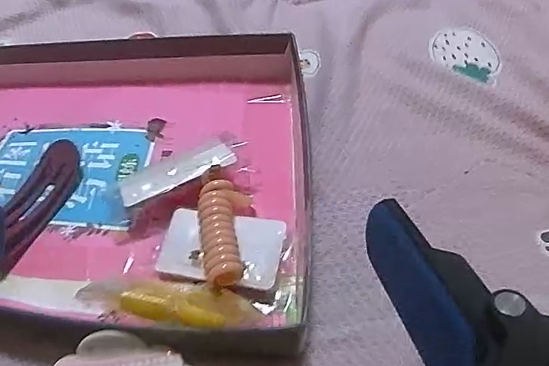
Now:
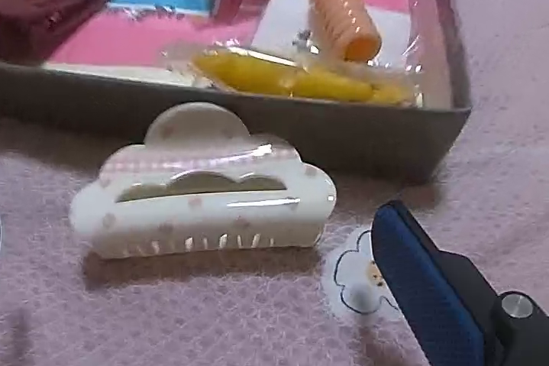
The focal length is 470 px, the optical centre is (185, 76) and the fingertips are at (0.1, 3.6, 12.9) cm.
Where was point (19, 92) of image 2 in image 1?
out of view
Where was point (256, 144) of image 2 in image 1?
[152, 352]
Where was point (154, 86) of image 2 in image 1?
[78, 319]
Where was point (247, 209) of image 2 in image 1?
out of view
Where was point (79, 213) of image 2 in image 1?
out of view
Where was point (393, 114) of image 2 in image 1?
[245, 333]
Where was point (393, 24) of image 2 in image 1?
[272, 232]
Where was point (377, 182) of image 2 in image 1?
[253, 361]
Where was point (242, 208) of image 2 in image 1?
out of view
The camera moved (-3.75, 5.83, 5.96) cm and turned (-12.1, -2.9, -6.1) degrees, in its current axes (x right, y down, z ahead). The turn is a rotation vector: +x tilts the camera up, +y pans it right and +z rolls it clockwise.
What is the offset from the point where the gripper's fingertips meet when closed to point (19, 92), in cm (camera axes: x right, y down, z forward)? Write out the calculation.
In image 1: out of view, so can't triangulate
Depth by eye ≈ 16.3 cm
Right of the camera ≈ -6.0 cm
Down from the camera ≈ 0.6 cm
Offset = (right, down, depth) - fingertips = (-6.0, 0.6, 16.3) - (0.1, 3.6, 12.9) = (-6.1, -3.0, 3.4) cm
Between the fingers? no
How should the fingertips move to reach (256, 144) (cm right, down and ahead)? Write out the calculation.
In image 1: (152, 352)
Lens distortion: too large to triangulate
Depth by eye ≈ 13.9 cm
Right of the camera = (x - centre x) · depth / focal length = (256 - 185) · 13.9 / 470 = 2.1 cm
Down from the camera = (y - centre y) · depth / focal length = (144 - 76) · 13.9 / 470 = 2.0 cm
Offset = (right, down, depth) - fingertips = (2.1, 2.0, 13.9) - (0.1, 3.6, 12.9) = (2.0, -1.6, 1.0) cm
Between the fingers? maybe
